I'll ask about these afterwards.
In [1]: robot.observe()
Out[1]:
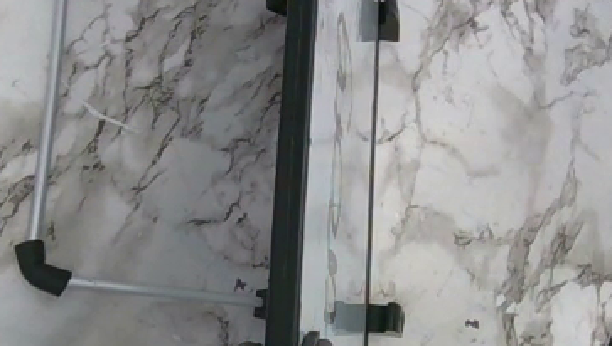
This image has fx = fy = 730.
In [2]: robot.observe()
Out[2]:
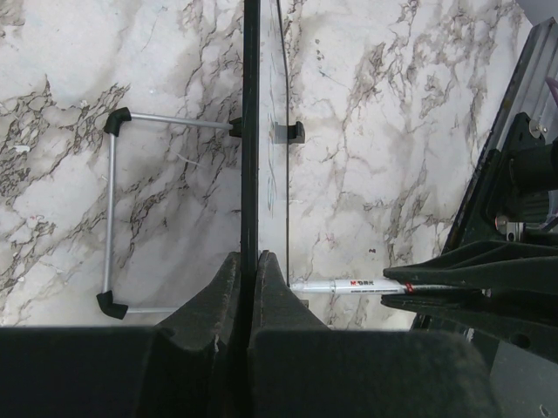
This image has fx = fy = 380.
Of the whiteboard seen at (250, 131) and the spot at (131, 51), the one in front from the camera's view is the whiteboard seen at (250, 131).
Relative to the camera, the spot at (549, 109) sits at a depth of 24.4 inches.
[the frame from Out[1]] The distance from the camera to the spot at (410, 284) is 14.7 inches.
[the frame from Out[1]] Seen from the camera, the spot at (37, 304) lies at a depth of 11.0 inches.
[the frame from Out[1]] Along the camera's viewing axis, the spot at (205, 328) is 12.2 inches out.
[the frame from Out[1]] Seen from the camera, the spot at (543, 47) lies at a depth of 18.9 inches.
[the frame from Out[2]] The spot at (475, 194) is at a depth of 19.5 inches.
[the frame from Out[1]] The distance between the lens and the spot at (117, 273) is 11.8 inches.
